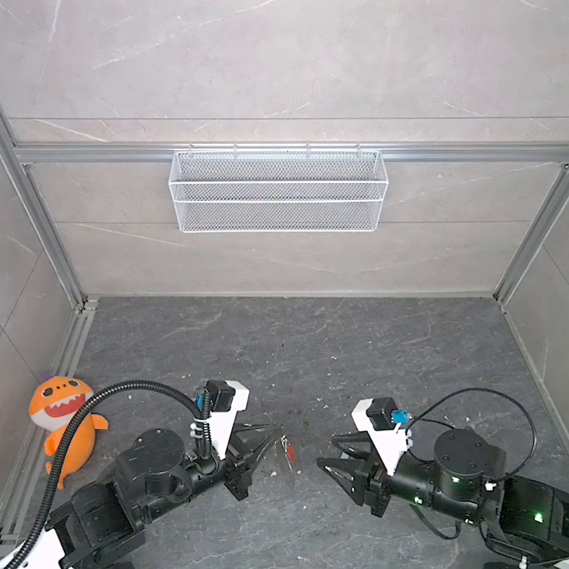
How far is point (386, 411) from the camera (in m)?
0.519
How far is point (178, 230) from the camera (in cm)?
95.6
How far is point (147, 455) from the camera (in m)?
0.469
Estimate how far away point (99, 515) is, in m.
0.484
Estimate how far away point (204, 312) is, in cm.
119.3
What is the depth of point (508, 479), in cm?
52.9
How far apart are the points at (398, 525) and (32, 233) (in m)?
1.036
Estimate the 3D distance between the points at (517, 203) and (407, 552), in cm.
81.2
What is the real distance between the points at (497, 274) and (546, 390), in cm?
32.9
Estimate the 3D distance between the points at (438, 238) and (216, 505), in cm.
81.6
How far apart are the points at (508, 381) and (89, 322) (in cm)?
106.9
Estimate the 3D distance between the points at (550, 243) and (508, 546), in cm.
87.6
